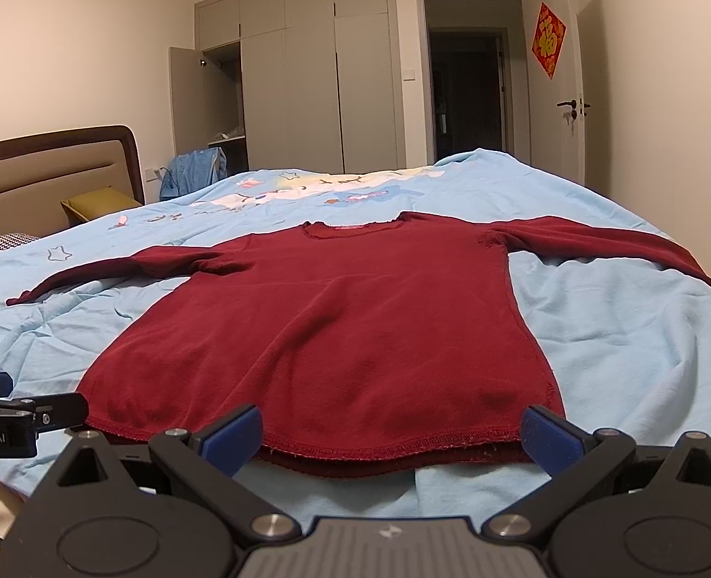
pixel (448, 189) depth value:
103 cm
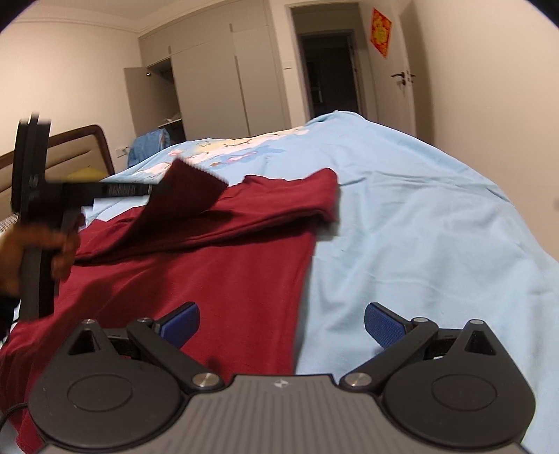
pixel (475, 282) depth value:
16 cm
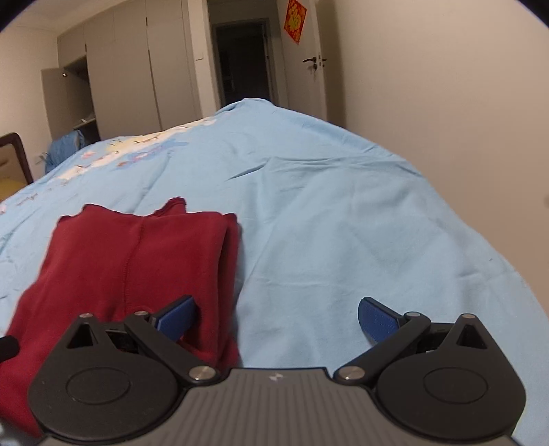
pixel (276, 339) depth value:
14 cm
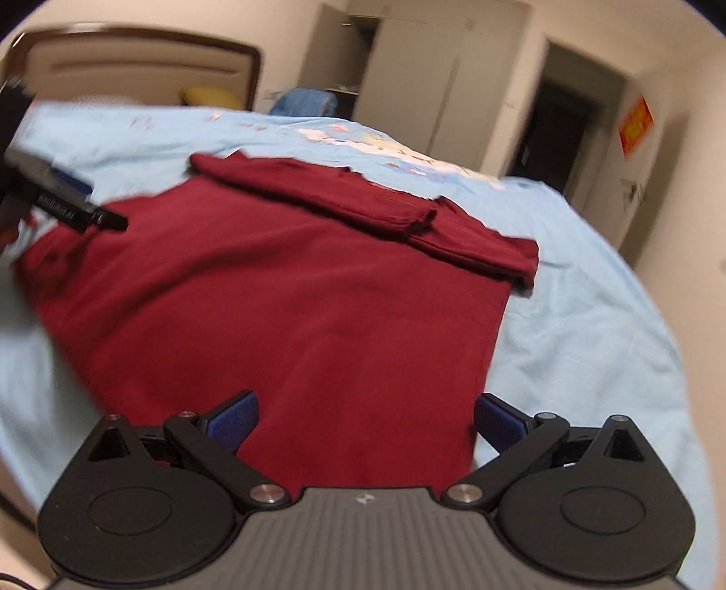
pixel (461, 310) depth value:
24 cm
